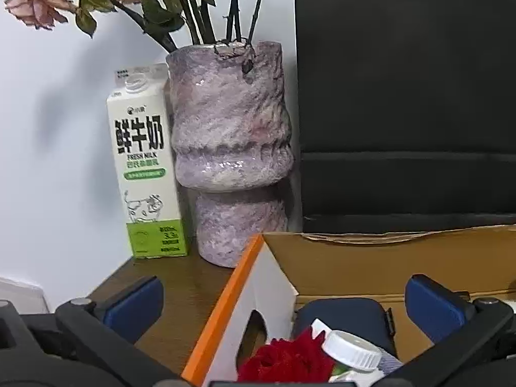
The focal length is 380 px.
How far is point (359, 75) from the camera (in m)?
0.342
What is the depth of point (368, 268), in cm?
31.9
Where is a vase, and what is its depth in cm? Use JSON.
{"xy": [230, 115], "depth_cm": 35.5}
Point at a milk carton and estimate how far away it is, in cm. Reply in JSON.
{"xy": [136, 106], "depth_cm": 40.1}
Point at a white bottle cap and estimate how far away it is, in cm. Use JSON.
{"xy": [345, 347], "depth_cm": 17.0}
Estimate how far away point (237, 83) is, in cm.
35.0
